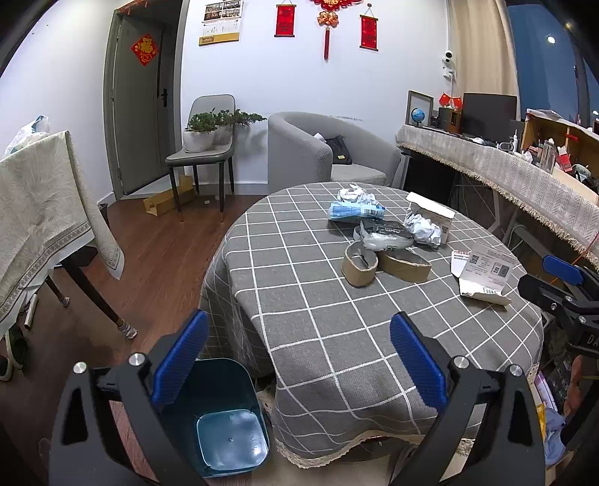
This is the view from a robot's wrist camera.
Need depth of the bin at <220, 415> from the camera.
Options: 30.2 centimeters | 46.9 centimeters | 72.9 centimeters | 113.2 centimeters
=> 46.9 centimeters
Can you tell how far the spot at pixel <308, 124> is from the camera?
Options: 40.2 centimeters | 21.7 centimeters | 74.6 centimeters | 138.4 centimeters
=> 138.4 centimeters
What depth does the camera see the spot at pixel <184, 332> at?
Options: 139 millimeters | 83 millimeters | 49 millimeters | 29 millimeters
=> 83 millimeters
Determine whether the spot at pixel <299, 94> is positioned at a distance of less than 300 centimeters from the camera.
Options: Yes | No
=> Yes
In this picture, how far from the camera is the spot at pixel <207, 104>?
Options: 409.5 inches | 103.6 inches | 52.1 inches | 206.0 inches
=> 52.1 inches
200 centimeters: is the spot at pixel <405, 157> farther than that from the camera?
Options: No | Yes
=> No
